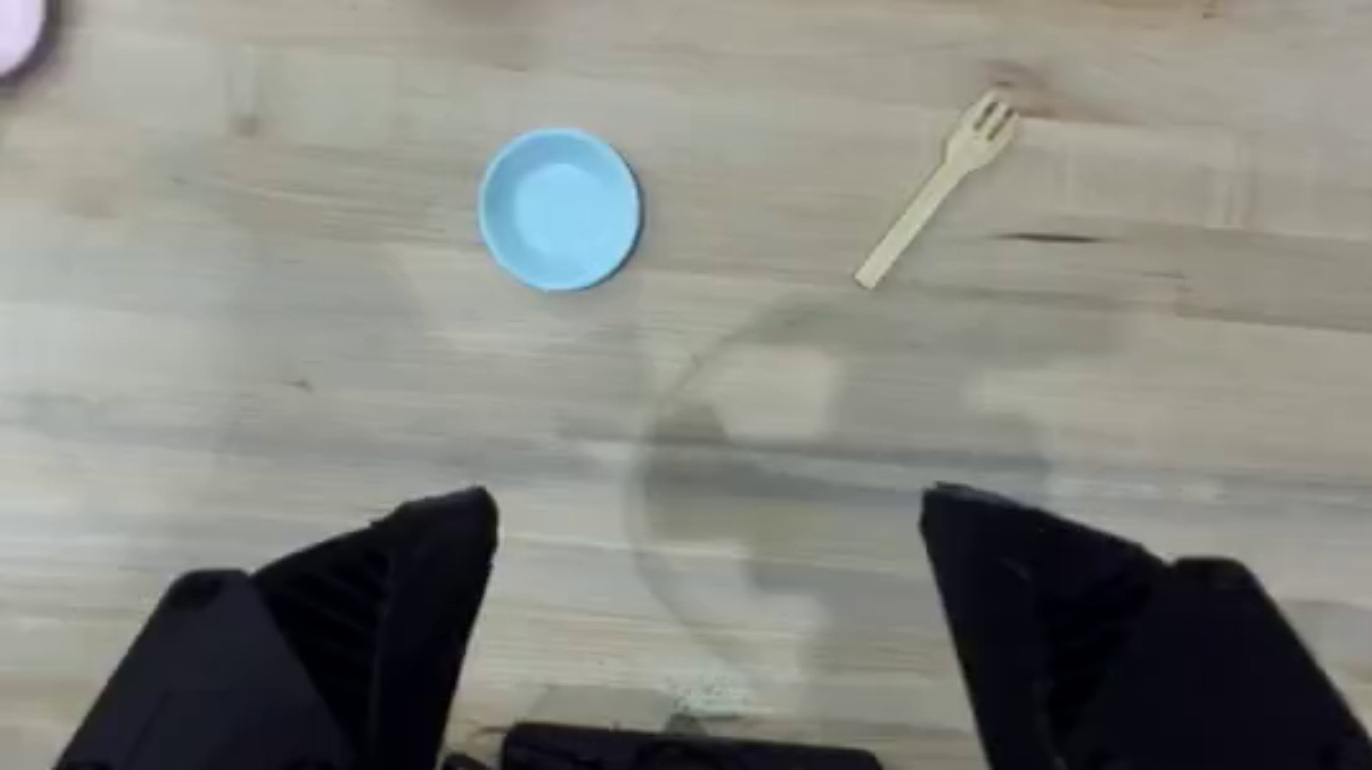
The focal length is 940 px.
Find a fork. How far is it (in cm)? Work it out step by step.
Pixel: (984, 129)
Edges: (871, 252), (1006, 106)
Size in the image = √((1006 − 871)² + (252 − 106)²) = 199 px
Real size ≈ 9.7 cm
Depth = focal length × real size / size in the image = 940 × 9.7 / 199 = 45.8 cm
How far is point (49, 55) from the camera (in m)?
0.462
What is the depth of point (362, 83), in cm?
46.4
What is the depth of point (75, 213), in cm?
47.0
